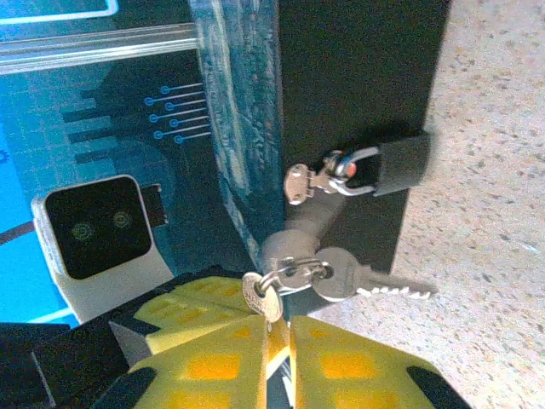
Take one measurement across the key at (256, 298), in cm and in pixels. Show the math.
True span ≈ 1.1 cm
Opposite edges: (246, 302), (276, 291)
Span in pixels = √((276 − 246)² + (302 − 291)²) = 32 px
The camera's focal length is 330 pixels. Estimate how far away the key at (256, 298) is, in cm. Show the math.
Depth = focal length × true span ÷ span in pixels = 330 × 1.1 ÷ 32 = 11.3 cm
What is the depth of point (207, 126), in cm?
75.0
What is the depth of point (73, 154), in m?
0.671
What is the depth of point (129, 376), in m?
0.061
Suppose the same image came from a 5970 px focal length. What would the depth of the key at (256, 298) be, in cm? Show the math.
Depth = focal length × true span ÷ span in pixels = 5970 × 1.1 ÷ 32 = 205.2 cm
